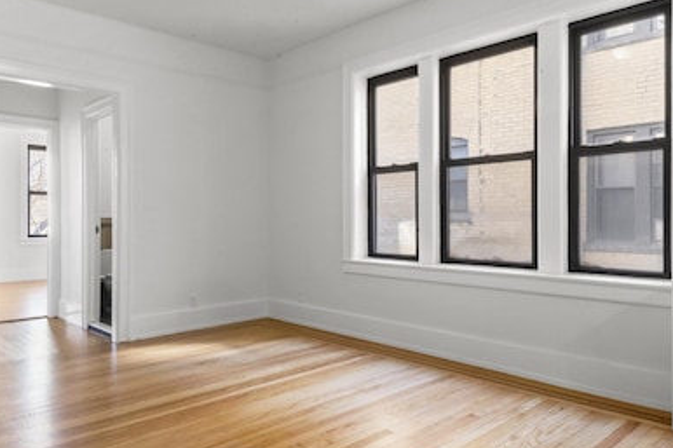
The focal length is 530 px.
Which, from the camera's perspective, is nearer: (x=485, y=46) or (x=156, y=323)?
(x=485, y=46)

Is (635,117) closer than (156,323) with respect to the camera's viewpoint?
Yes

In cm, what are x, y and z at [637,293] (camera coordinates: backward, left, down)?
(-328, -174, 40)

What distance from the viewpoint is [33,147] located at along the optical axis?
9.59 meters

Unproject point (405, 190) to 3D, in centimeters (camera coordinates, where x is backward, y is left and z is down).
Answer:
(-481, -60, -30)

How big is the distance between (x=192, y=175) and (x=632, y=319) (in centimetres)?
385

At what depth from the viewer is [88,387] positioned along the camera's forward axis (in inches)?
137

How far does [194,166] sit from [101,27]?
59.8 inches

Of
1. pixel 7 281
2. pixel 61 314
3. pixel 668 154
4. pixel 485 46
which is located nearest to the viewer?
pixel 668 154

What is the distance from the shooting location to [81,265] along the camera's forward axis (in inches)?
210

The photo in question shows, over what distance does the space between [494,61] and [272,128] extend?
8.43 ft

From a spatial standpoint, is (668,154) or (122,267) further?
(122,267)

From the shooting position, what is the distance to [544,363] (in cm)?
369

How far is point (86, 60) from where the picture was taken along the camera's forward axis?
14.4 ft

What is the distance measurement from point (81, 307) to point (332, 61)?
358cm

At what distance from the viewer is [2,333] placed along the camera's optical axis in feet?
16.4

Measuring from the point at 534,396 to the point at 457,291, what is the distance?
0.98 meters

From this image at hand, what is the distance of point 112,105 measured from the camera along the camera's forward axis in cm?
476

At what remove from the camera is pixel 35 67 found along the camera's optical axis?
4.06 meters

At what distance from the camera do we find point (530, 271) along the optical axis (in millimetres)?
3885

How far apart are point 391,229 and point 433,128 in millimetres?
1040

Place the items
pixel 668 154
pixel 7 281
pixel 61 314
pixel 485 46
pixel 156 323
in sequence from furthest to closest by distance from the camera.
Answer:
1. pixel 7 281
2. pixel 61 314
3. pixel 156 323
4. pixel 485 46
5. pixel 668 154

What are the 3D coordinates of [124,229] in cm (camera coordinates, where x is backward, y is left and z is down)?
(-472, 193, 4)
